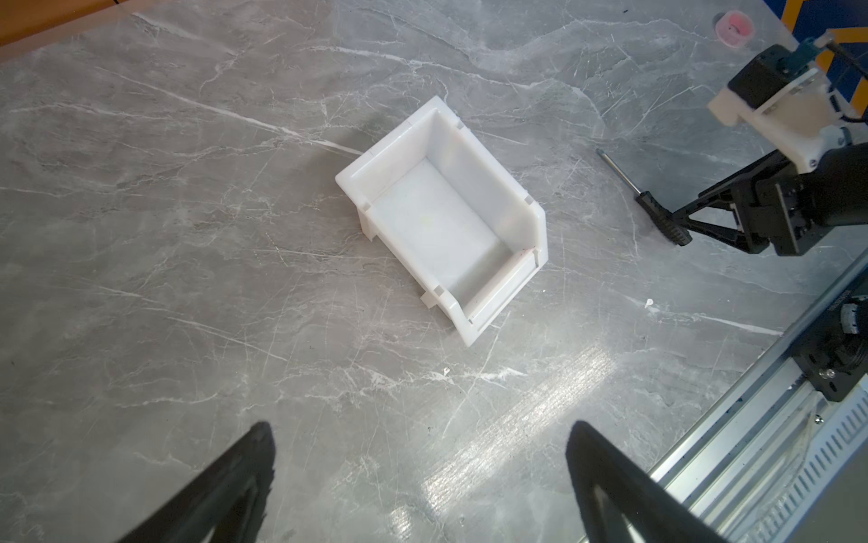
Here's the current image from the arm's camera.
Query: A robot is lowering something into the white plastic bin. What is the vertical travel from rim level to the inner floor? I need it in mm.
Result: 74
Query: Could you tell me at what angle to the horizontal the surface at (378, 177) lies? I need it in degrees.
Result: 89
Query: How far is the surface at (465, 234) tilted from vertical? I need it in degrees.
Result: 88
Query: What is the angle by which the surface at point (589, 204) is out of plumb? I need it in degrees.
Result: 90
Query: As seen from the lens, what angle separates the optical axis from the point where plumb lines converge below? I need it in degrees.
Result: 13
